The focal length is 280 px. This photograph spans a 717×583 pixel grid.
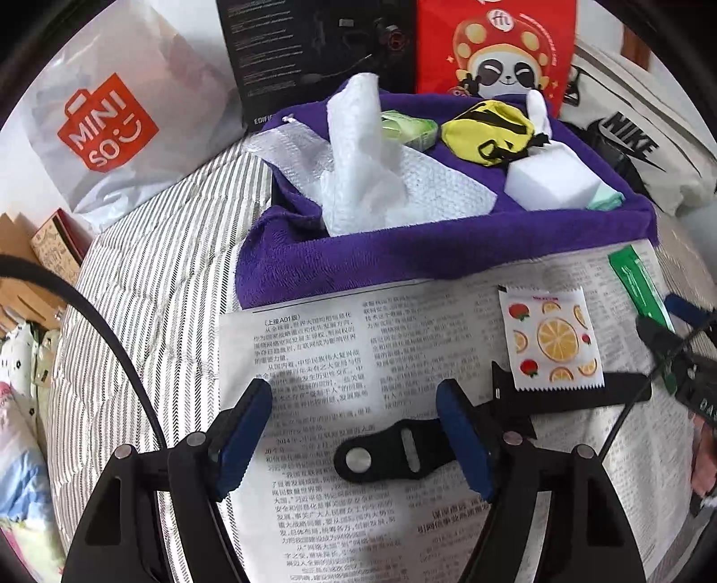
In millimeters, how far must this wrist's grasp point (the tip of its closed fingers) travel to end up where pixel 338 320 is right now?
32

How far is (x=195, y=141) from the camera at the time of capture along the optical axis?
0.217 m

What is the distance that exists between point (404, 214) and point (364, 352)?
7.5cm

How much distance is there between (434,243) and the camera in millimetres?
123

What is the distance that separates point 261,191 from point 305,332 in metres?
0.140

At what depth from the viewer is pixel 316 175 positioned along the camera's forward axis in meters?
0.161

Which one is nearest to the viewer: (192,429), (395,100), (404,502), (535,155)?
(404,502)

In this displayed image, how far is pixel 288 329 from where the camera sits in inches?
5.40

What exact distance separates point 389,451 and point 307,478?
0.038 metres

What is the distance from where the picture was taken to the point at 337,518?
0.094 metres

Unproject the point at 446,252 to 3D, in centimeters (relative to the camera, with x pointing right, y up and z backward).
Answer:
(4.6, 2.9, -12.9)

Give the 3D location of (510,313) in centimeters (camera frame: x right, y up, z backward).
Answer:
(8.5, -0.1, -13.2)

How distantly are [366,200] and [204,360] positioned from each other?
122 mm

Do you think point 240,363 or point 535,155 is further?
point 535,155

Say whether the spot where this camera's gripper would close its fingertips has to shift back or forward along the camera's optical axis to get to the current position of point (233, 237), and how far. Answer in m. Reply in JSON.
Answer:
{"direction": "forward", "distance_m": 0.051}

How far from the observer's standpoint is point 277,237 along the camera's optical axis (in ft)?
0.402

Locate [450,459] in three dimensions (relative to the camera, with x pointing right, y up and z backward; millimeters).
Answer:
(43, -65, -103)

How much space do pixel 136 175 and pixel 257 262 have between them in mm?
226

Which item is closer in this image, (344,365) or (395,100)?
(344,365)

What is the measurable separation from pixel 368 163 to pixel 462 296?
0.085 metres

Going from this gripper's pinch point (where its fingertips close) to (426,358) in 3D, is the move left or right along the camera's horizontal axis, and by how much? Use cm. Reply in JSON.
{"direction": "right", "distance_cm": 3.5}

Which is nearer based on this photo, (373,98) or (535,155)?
(373,98)

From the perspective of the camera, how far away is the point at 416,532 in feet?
0.289

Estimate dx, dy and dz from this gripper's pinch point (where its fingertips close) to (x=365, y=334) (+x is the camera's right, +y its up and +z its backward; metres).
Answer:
(0.006, 0.023, -0.004)

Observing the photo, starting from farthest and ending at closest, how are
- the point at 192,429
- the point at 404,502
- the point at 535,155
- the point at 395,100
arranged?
the point at 395,100, the point at 535,155, the point at 192,429, the point at 404,502

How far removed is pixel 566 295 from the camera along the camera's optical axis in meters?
0.132

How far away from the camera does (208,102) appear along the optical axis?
19.9 cm
